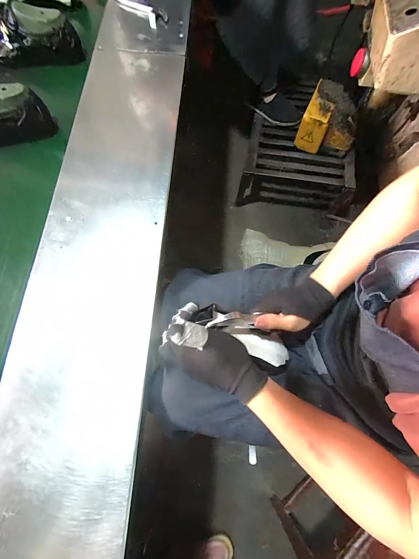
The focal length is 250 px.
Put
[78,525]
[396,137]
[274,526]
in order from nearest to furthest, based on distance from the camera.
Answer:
[78,525] < [274,526] < [396,137]

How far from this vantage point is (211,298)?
465 mm

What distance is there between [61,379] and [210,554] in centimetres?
86.8

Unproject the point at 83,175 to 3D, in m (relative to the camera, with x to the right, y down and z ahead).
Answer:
(-0.248, -0.205, 0.486)

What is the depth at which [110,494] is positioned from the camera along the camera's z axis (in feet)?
1.168

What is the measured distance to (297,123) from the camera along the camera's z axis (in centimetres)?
114.8

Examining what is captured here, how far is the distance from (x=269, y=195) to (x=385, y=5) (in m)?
0.741

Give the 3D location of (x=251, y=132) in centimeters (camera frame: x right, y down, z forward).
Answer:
(20.6, -72.4, 123.2)

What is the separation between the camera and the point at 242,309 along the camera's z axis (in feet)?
1.488

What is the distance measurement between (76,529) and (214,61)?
54.82 inches

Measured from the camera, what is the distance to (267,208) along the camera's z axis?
50.89 inches

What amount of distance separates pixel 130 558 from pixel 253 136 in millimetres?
1596

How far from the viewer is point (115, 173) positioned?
491mm

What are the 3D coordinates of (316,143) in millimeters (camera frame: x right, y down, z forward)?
(441, -560, 1042)

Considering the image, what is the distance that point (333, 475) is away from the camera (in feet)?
0.941

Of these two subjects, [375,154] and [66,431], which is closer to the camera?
[66,431]

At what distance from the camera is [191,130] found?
1.219 m

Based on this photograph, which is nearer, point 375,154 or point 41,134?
point 41,134

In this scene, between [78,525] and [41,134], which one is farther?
[41,134]

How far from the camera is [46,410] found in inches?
14.99

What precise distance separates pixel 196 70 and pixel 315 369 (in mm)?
1183

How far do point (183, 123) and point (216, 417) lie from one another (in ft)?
4.110

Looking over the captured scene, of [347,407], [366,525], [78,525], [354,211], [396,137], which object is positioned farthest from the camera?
[354,211]
